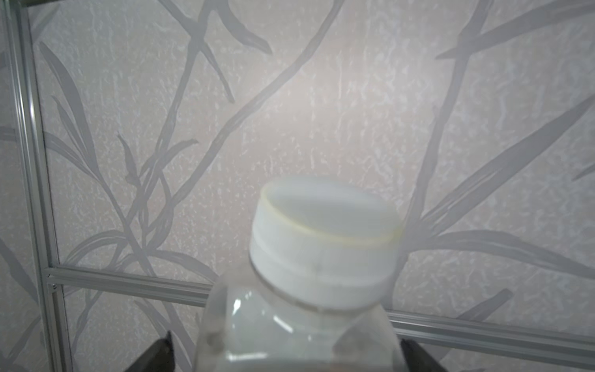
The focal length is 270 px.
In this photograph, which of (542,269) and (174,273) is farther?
(174,273)

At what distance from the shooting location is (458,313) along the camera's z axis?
17.53 inches

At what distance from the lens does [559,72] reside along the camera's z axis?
387 millimetres

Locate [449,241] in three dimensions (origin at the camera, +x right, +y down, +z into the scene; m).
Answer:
(0.239, 0.084, 0.437)

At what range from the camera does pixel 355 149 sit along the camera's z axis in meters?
0.451

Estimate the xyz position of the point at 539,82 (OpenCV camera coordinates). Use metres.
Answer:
(0.329, -0.131, 0.392)

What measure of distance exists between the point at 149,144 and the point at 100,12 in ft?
0.843

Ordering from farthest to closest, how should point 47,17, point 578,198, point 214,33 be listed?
point 47,17, point 214,33, point 578,198

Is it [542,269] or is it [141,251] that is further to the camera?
[141,251]

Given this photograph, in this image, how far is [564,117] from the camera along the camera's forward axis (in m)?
0.391

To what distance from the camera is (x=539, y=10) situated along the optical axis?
15.11 inches

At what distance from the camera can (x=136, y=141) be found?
0.535m

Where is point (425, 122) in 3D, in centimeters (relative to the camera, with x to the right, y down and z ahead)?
(19.5, -9.0, 42.6)

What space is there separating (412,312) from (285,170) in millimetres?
316

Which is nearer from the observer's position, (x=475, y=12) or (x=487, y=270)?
(x=475, y=12)

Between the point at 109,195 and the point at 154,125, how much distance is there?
0.606ft

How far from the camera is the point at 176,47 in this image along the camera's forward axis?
493 millimetres

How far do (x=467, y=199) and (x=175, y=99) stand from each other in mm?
532

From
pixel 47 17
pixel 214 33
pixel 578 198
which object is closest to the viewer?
pixel 578 198

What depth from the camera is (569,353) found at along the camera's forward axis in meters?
0.394

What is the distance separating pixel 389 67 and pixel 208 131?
32.6cm

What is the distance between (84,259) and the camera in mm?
590

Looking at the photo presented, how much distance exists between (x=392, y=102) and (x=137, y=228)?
550mm
